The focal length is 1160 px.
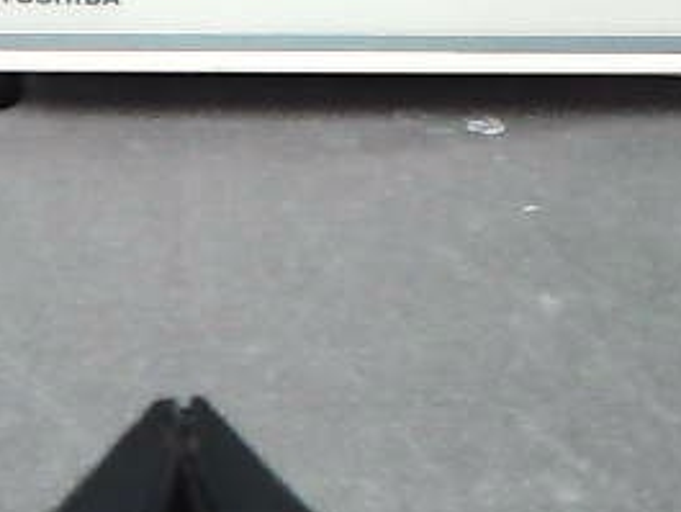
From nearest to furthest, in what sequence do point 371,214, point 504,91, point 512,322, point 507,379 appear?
1. point 507,379
2. point 512,322
3. point 371,214
4. point 504,91

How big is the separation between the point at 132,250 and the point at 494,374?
0.377ft

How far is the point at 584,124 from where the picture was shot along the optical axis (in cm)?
46.7

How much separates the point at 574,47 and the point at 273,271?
15.5 centimetres

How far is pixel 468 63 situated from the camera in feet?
1.418

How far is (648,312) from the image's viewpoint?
37.1 centimetres

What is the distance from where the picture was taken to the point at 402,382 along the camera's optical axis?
12.92 inches

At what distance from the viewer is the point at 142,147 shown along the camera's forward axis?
41.3 cm

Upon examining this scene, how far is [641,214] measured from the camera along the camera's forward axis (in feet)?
1.366

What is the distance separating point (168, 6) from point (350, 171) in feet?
0.285

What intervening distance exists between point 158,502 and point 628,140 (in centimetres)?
38.3

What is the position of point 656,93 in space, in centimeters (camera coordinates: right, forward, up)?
(12.7, 49.5, 6.6)

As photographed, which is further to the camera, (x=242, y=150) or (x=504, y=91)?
(x=504, y=91)

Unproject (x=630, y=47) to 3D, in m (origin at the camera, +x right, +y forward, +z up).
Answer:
(0.106, 0.446, 0.077)

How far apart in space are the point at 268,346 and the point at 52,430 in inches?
2.69

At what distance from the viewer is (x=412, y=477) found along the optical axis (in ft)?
0.983

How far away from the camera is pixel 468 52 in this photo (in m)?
0.431

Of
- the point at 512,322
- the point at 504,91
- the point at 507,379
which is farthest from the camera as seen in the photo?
the point at 504,91

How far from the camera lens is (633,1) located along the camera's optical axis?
43.8cm

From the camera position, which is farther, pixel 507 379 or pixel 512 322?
pixel 512 322

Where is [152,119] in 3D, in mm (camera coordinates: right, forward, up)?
(-70, 430, 51)

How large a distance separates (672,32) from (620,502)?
0.210m
